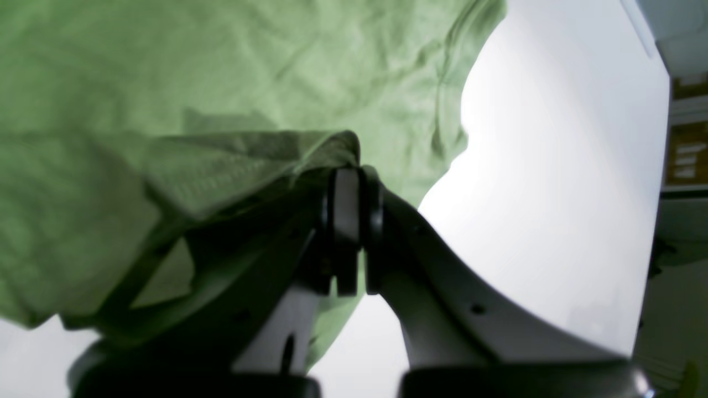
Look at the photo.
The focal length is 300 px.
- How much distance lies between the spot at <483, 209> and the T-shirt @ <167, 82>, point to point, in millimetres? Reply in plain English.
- Looks like 248 millimetres.
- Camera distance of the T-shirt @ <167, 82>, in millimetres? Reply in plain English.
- Approximately 140 millimetres.
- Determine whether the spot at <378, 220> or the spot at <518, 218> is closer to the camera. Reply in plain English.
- The spot at <378, 220>, by the look of it.
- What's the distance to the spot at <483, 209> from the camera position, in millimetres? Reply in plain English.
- It's roughly 270 millimetres from the lens.
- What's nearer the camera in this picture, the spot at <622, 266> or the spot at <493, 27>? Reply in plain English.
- Looks like the spot at <493, 27>.
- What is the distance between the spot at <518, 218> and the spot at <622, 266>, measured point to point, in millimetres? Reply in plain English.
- My estimate is 313 millimetres.
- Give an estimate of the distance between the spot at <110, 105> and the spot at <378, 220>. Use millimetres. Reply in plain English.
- Straight line: 127 millimetres.
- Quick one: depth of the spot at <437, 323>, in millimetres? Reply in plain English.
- The depth is 62 millimetres.
